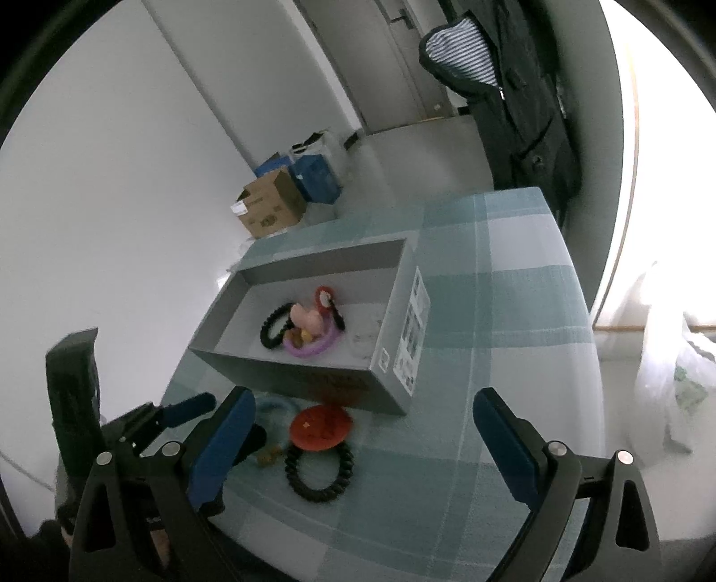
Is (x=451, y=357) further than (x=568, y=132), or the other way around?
(x=568, y=132)

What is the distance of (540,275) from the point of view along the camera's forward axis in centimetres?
18.2

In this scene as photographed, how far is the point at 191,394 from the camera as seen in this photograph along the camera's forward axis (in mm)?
259

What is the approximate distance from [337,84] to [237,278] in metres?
2.454

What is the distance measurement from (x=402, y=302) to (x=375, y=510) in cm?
12.4

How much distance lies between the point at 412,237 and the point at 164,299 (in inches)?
40.52

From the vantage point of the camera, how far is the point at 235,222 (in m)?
1.159

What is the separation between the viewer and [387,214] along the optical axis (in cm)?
32.9

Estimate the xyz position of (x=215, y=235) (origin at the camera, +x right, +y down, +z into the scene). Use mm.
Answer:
(-666, -337, 1070)

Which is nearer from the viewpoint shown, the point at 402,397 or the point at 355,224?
the point at 402,397

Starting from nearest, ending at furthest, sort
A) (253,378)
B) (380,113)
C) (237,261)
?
(253,378), (237,261), (380,113)

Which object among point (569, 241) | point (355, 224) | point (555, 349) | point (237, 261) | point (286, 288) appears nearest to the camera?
point (555, 349)

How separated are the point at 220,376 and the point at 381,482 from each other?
0.205 metres

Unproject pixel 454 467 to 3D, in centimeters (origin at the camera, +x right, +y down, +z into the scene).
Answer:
(5.0, 8.7, 13.1)

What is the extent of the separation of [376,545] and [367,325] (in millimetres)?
160

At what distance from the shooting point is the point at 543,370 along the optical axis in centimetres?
14.1

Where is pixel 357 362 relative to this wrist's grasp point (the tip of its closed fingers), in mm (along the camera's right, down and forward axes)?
(-7, 1, 73)

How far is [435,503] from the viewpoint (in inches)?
4.76

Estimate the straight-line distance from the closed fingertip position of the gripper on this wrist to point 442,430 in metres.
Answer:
0.059

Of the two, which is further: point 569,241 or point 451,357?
point 569,241

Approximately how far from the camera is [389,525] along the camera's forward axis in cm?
12.1

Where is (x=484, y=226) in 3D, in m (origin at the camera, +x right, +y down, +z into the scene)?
(0.117, -0.082, 0.244)

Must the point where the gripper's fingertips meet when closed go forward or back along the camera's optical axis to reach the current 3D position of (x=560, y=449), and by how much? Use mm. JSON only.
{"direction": "back", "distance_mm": 68}

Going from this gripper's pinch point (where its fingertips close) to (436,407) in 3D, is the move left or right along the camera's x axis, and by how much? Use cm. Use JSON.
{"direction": "right", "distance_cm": 4.3}

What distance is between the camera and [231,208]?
106.3 centimetres

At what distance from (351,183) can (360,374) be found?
1609 mm

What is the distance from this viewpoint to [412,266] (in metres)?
0.176
